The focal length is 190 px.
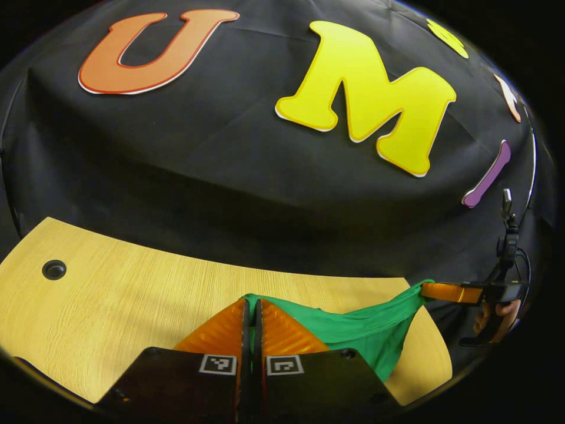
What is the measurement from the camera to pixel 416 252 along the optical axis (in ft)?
1.62

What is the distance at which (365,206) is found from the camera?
1.199 feet

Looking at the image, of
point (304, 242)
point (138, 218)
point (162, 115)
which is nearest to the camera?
point (162, 115)

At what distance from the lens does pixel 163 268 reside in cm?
29.6

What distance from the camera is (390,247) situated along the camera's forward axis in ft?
1.53

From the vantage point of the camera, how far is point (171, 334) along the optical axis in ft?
0.62

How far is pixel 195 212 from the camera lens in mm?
317

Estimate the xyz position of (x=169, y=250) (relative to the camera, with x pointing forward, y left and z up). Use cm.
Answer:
(35.6, 24.8, -9.8)

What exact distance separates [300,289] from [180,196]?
31.9 centimetres

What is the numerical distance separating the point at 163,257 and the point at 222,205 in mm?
179

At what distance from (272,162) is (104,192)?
338mm

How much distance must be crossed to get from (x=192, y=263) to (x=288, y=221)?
219mm

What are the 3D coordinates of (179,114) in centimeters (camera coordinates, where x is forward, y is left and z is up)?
(21.5, 14.7, 16.7)

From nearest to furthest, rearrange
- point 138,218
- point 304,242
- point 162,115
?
point 162,115 < point 138,218 < point 304,242

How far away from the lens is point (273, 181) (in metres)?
0.31

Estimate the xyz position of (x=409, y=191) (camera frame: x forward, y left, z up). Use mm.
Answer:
(360, -295, 53)

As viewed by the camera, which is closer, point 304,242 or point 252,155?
point 252,155

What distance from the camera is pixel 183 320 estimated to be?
22.1cm

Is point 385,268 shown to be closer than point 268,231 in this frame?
No

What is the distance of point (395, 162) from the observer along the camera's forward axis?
31.3cm

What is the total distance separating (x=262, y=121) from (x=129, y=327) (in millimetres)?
415

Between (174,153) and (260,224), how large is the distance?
0.21m
